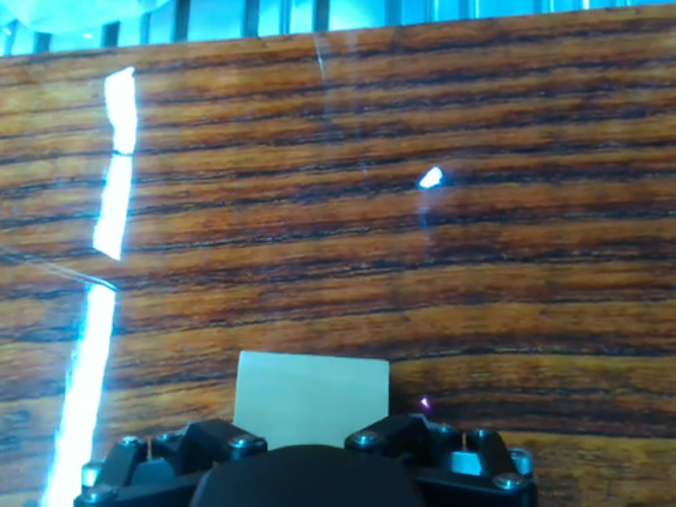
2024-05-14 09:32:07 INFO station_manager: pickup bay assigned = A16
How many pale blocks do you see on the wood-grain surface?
There is one pale block.
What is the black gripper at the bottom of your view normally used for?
Grasping and holding objects
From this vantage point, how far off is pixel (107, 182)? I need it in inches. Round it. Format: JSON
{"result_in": 13}
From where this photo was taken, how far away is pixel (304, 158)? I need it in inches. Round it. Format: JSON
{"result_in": 13}
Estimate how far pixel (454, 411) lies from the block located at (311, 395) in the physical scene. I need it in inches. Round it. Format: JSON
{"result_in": 3}
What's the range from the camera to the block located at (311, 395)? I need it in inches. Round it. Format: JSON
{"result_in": 10}
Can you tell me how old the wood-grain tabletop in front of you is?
No, I can't tell its age from the photo.
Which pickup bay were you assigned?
Bay A16
